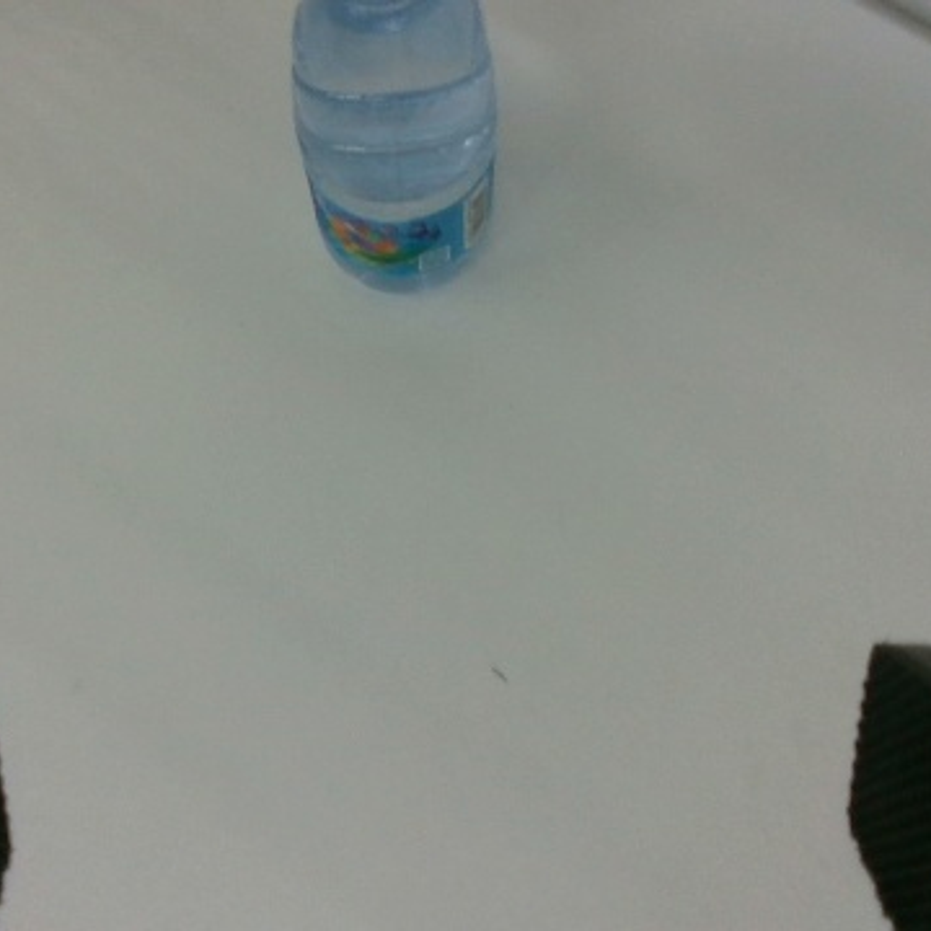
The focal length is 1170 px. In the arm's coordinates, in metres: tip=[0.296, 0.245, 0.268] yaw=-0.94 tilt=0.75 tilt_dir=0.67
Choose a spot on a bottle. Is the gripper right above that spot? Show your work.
Bottle: at (394, 68)
Going straight down, the gripper lands at: (431, 911)
Error right in the image ≈ -0.009 m
Error up in the image ≈ 0.226 m
Image right, in the arm's axes = (cos(yaw), sin(yaw)) = (cos(-0.94), sin(-0.94)) = (0.590, -0.808)
Image up, in the arm's axes = (-sin(yaw), cos(yaw)) = (0.808, 0.590)
Move = error right × image right + error up × image up = -0.009 × (0.590, -0.808) + 0.226 × (0.808, 0.590) = (0.177, 0.141) m
Target = tip + move = (0.296, 0.245) + (0.177, 0.141) = (0.473, 0.386) m
Length of the move = √(0.177² + 0.141²) = 0.226 m
Lined up (within 0.02 m)? 0.226 ≥ 0.02, so no
